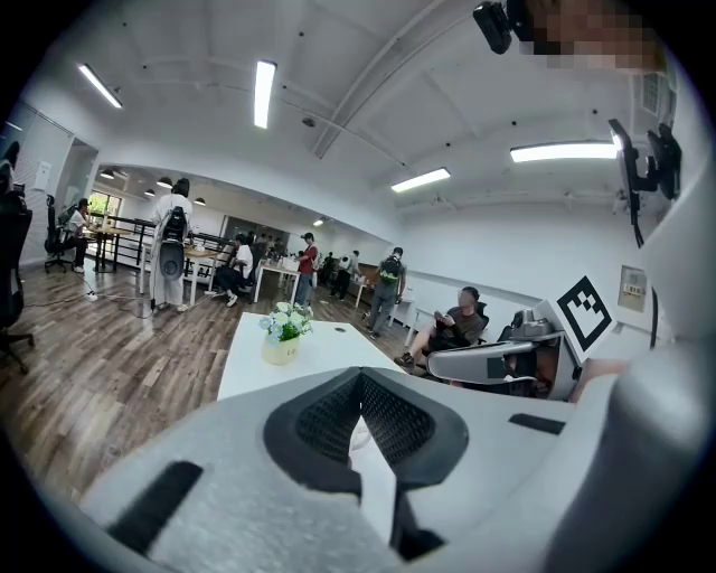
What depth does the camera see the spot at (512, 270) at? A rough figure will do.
232 centimetres
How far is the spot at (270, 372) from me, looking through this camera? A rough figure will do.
40 centimetres
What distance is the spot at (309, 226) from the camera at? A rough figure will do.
583 centimetres
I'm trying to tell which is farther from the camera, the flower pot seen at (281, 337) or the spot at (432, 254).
The spot at (432, 254)
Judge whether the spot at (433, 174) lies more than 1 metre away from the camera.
Yes
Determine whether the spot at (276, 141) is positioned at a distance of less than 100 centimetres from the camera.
No
